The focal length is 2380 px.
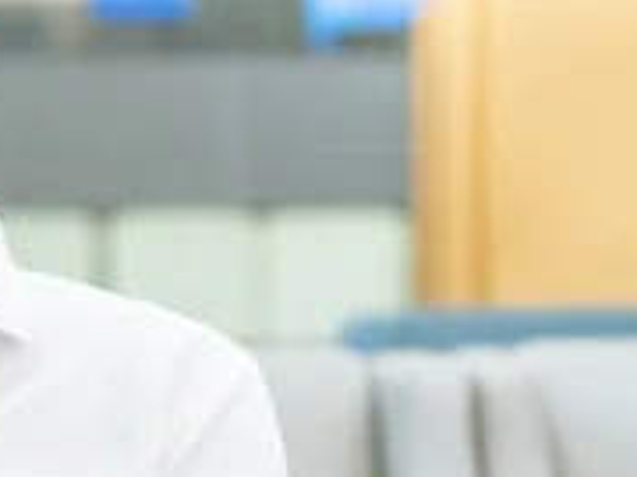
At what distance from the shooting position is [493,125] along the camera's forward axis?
34.6 feet

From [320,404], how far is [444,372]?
226 mm

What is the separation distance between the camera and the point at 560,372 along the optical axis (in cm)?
433

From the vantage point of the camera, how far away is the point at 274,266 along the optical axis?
10357mm

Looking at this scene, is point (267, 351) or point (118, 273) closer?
point (267, 351)

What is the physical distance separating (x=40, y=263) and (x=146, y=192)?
1.82ft

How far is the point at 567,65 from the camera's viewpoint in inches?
421

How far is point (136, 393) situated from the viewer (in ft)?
5.61

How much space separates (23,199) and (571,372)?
6077 mm

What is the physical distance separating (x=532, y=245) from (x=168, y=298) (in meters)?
1.63

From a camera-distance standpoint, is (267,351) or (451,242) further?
(451,242)

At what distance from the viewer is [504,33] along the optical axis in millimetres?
10594

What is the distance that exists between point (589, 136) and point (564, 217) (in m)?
0.38

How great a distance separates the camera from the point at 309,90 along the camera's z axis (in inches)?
408

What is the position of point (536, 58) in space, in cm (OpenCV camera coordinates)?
(94, -79, 1064)

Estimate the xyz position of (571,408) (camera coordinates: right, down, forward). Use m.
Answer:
(0.45, 0.30, 4.28)

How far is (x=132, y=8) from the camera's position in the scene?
1020 centimetres

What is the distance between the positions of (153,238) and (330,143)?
0.87 meters

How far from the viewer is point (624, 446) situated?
4.22m

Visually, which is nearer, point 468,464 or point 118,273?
point 468,464

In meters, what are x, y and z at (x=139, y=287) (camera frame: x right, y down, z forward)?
(-0.77, 0.21, 10.29)
